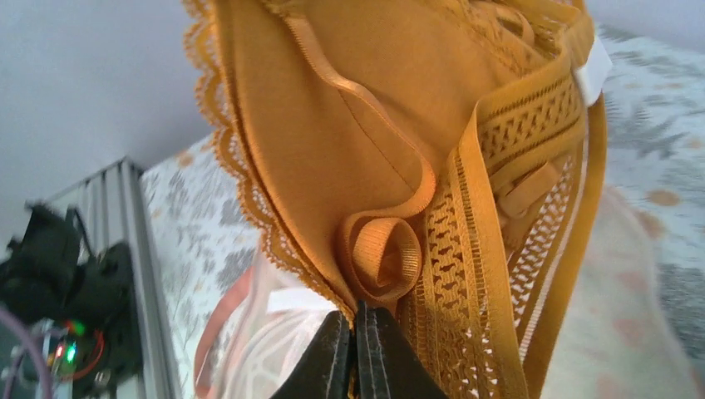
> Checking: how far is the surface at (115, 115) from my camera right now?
I'd estimate 58.3 centimetres.
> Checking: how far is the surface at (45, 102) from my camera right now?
I'd estimate 52.7 centimetres.
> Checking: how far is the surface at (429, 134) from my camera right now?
I'd estimate 13.9 centimetres.
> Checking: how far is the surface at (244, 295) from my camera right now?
I'd estimate 37.5 centimetres.
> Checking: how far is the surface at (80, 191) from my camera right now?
I'd estimate 60.6 centimetres.
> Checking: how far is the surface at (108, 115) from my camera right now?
I'd estimate 57.7 centimetres.
